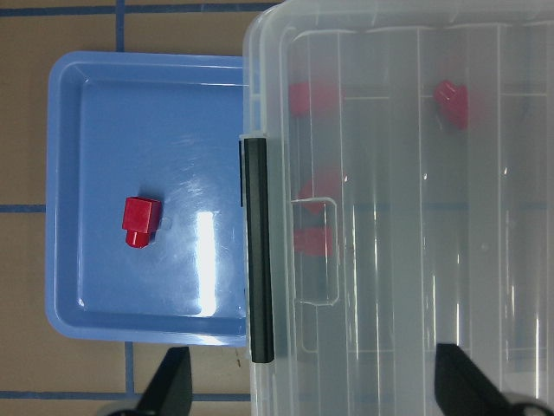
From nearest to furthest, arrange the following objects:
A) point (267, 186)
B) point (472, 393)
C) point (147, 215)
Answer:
point (472, 393)
point (267, 186)
point (147, 215)

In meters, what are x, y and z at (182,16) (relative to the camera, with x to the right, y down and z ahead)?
(-0.116, -0.229, 0.478)

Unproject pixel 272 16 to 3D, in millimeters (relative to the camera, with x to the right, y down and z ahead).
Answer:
(-5, -147, 305)

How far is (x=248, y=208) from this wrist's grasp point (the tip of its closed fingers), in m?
0.160

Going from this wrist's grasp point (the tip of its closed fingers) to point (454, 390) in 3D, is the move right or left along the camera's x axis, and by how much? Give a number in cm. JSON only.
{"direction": "right", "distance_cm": 4.4}

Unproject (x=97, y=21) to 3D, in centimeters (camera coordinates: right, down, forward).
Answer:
(-21.8, -22.6, 48.0)

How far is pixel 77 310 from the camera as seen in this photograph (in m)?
0.491

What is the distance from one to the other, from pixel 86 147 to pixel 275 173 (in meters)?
0.298

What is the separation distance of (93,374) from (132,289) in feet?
0.397

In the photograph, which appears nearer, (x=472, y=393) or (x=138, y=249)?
(x=472, y=393)

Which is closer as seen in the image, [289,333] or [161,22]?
[289,333]

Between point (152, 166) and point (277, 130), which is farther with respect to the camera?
point (152, 166)

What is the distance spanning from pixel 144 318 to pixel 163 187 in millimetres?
162

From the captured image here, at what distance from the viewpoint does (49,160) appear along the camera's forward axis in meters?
0.464

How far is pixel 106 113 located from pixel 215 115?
0.131 meters

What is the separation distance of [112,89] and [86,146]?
0.076m

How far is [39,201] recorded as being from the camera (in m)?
0.493

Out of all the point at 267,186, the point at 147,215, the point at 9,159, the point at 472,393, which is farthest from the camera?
the point at 9,159

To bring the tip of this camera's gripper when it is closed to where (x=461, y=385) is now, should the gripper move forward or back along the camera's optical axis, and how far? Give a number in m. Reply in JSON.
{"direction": "back", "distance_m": 0.038}

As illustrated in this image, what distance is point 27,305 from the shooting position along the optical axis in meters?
0.500

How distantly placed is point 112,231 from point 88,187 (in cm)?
6.1

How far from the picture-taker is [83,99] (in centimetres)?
48.3

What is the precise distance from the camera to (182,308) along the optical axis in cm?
49.3

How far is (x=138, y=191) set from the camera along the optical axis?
0.488 metres

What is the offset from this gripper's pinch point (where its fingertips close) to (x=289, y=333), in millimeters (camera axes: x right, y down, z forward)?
(-4, 38, 151)

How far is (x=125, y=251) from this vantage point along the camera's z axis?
49.2cm

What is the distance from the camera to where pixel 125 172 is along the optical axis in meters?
0.487
